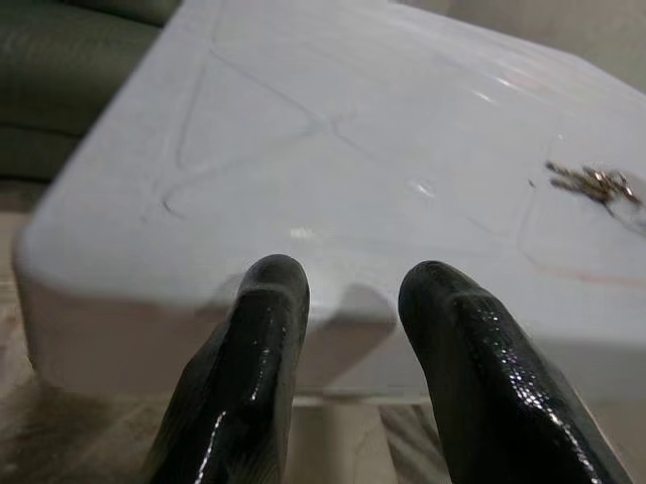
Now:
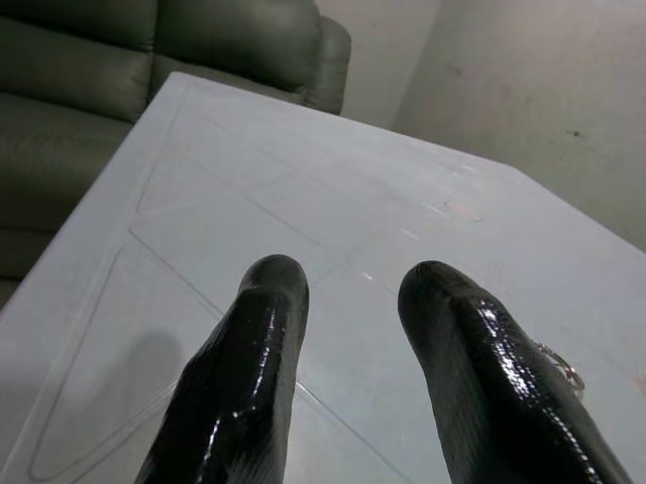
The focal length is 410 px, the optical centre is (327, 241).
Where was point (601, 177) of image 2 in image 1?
out of view
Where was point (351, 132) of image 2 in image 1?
[404, 12]
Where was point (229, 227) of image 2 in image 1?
[297, 60]
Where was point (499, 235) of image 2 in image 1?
[562, 99]
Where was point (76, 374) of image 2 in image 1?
[189, 125]
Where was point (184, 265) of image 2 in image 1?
[262, 77]
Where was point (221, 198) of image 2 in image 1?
[285, 41]
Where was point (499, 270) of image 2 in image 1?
[562, 121]
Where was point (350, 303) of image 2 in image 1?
[418, 120]
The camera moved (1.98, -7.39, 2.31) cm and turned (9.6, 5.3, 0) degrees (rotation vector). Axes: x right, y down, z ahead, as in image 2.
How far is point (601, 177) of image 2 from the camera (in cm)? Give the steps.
Match in image 1: out of view, so can't triangulate
Depth by eye ≈ 94.6 cm
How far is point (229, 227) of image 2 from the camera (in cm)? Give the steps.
Match in image 1: (297, 60)
Lens distortion: small
Corrected for the turn = (297, 60) rotated by (-9.6, -5.3, 0) degrees = (261, 136)
Parallax in y = 136 − 227 = -91 px
Pixels from centre = 136 − 241 = -105 px
Depth = (focal length × move down − pixels from centre × move ahead) ÷ parallax = (410 × (-7.39) − (-105) × 2.31) ÷ (-91) = (-3029.9 − (-242.55)) ÷ (-91) = -2787.35 ÷ (-91) = 30.6 cm
